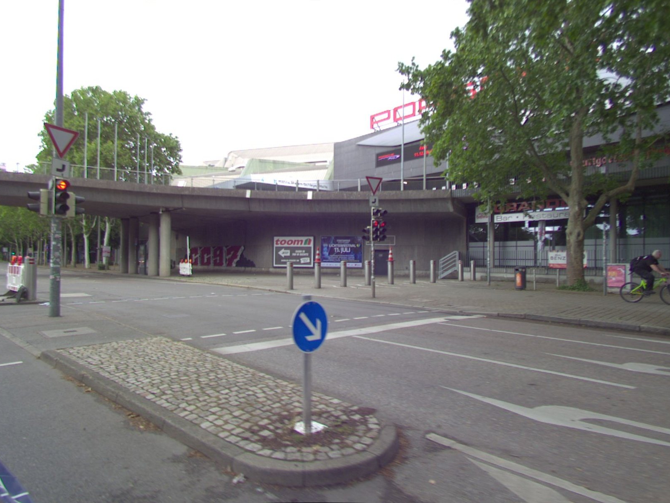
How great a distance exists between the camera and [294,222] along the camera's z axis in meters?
36.6

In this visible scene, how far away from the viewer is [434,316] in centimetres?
1174

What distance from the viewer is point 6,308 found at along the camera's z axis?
11.1 meters

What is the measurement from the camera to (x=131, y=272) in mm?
37535

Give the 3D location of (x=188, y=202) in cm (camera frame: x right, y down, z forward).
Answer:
(-1113, -361, 3127)

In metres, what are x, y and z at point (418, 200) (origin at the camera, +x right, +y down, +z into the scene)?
(5.92, -3.48, 29.87)

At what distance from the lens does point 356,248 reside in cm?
3533

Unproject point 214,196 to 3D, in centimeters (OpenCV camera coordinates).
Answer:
(-901, -399, 3092)

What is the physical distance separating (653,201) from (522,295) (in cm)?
1496

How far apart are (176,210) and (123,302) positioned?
2010 centimetres

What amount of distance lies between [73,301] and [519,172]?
20.4 m

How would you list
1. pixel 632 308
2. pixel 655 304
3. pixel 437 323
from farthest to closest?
pixel 655 304 > pixel 632 308 > pixel 437 323

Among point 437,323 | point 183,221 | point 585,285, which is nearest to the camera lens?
point 437,323

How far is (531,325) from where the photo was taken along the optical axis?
10029 millimetres

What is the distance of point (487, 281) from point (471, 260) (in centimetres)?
198

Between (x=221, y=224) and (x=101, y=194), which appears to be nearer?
(x=101, y=194)

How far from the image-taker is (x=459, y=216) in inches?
1287

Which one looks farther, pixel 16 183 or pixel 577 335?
pixel 16 183

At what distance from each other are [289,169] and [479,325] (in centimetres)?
6353

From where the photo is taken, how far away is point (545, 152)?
23.1m

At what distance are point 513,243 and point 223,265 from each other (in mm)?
27139

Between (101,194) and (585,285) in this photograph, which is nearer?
(585,285)

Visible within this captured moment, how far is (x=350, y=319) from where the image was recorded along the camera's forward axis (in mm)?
10478
